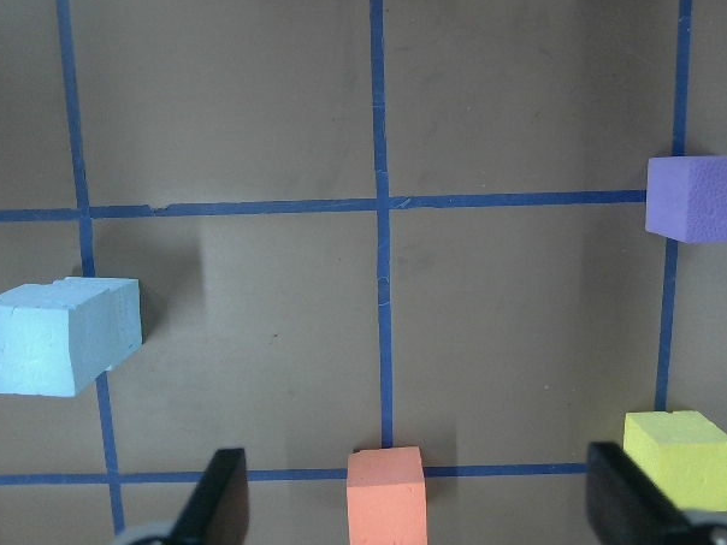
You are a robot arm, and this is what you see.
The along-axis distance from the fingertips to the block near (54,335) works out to 0.200 m.
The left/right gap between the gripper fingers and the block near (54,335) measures 0.218 m to the left.
